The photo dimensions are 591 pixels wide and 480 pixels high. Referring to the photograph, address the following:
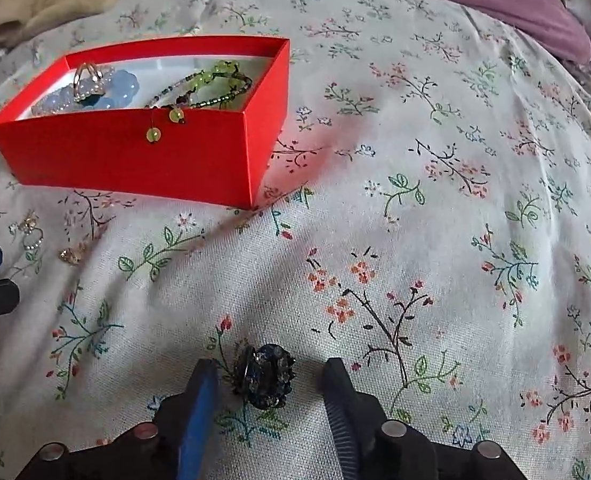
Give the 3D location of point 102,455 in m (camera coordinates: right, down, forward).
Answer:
(-0.046, 0.051, 0.056)

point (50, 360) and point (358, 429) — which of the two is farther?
point (50, 360)

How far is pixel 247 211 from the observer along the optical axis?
16.5 cm

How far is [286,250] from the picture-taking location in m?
0.148

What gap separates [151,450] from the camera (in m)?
0.059

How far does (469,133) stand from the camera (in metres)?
0.214

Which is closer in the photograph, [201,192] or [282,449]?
[282,449]

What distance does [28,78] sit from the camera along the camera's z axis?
1.076 feet

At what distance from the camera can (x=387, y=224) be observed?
0.159 meters

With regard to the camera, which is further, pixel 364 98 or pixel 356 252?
pixel 364 98

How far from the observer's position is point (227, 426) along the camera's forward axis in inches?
4.10

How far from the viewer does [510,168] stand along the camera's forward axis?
19.5cm

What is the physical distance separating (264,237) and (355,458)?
0.103 metres

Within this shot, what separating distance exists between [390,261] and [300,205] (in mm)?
49

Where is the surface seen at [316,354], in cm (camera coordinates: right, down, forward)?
(0.9, 4.4, 12.2)

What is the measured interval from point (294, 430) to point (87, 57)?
0.280 metres

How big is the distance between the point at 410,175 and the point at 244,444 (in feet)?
0.522
